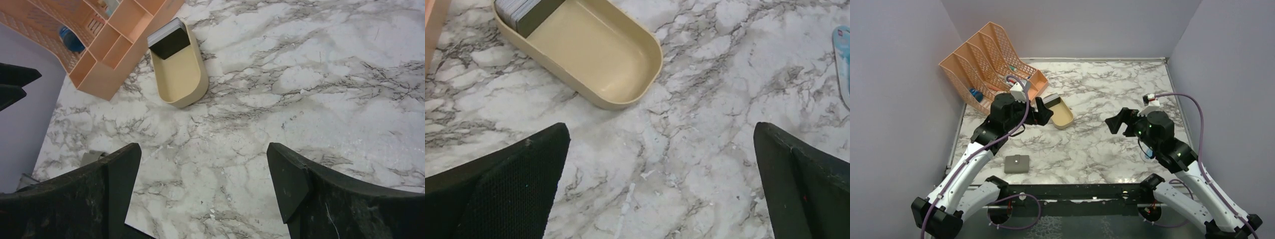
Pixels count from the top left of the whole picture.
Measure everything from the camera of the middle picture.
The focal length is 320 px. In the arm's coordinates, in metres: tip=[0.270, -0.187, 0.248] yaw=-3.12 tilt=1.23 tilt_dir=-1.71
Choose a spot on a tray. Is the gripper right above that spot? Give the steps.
Tray: at (607, 49)
Going straight down, the gripper lands at: (582, 168)
Offset right in the image: about 0.017 m
Offset up in the image: about 0.145 m
Image right, in the arm's axes = (cos(yaw), sin(yaw)) = (cos(-3.12), sin(-3.12)) = (-1.000, -0.022)
Image up, in the arm's axes = (-sin(yaw), cos(yaw)) = (0.022, -1.000)
Move = offset right * image right + offset up * image up = 0.017 * (-1.000, -0.022) + 0.145 * (0.022, -1.000) = (-0.014, -0.145) m
Target = tip + move = (0.270, -0.187) + (-0.014, -0.145) = (0.256, -0.332) m
Distance to move = sqrt((-0.014)^2 + (-0.145)^2) = 0.146 m
Lined up (within 0.02 m)? 0.146 >= 0.02, so no
